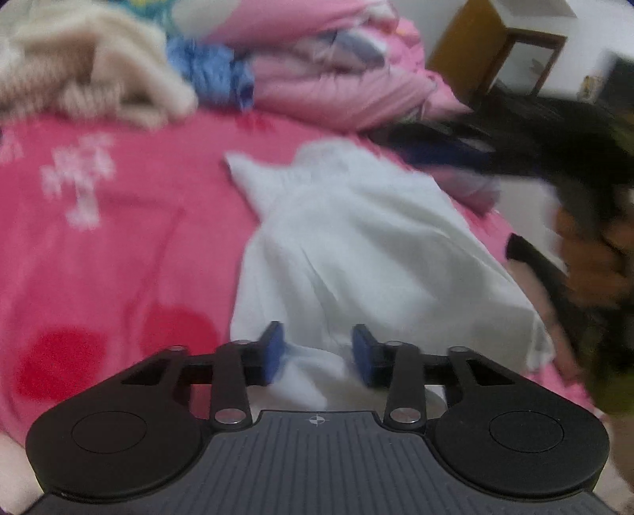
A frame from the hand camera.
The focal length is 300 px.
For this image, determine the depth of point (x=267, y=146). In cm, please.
Approximately 41.7 centimeters.

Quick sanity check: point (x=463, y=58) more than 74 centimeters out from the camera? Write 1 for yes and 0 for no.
1

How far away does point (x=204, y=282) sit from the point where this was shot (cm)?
Approximately 19.2 centimeters.

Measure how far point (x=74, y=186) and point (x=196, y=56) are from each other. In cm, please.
Approximately 35.9 centimeters.

